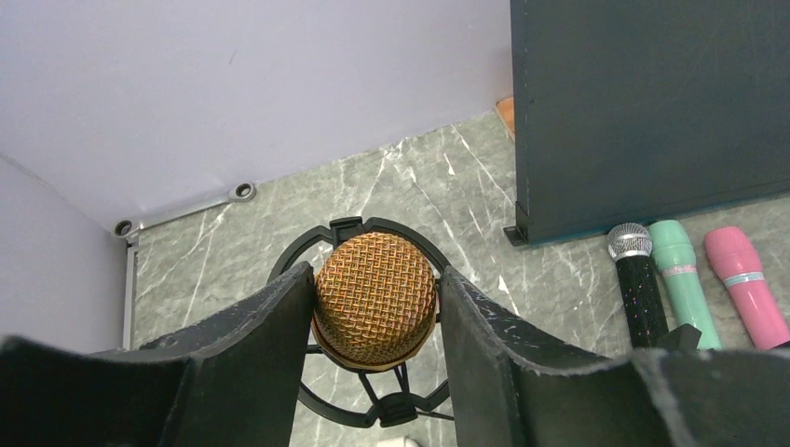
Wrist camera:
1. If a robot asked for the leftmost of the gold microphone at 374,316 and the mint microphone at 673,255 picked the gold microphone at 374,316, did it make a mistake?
No.
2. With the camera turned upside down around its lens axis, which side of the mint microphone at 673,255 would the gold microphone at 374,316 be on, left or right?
Right.
